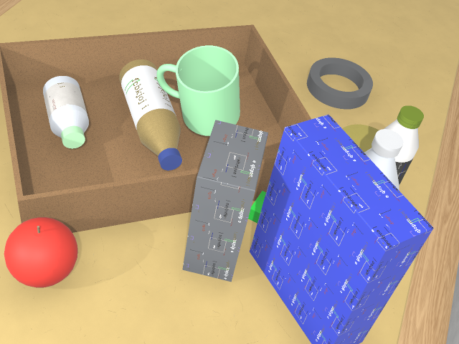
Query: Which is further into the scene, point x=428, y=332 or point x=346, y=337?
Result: point x=428, y=332
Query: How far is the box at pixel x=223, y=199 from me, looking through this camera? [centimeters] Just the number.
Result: 63.3
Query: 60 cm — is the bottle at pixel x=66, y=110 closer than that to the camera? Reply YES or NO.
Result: NO
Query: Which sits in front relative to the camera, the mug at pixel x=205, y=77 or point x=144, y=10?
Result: mug at pixel x=205, y=77
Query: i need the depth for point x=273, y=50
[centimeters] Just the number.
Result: 108.3
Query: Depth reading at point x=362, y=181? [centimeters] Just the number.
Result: 57.7
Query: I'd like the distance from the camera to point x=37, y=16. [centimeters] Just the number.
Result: 105.2
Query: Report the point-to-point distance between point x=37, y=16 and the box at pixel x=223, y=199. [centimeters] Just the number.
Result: 60.9
